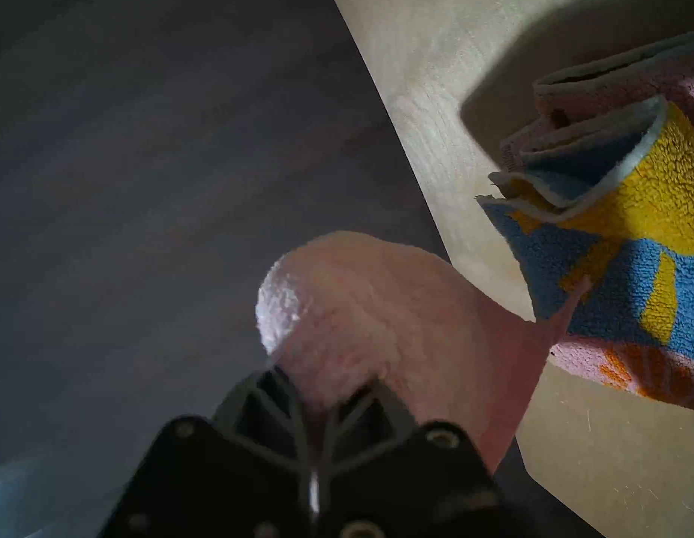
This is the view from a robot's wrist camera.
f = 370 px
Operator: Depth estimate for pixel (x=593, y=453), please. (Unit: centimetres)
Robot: 39.5 cm
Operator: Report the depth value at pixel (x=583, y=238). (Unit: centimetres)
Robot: 19.5 cm
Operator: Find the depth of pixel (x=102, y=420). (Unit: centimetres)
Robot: 81.5 cm
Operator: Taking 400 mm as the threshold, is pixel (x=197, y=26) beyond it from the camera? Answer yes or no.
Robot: Yes
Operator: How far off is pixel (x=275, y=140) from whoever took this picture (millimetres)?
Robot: 824 mm
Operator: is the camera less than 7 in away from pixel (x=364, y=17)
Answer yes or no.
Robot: No
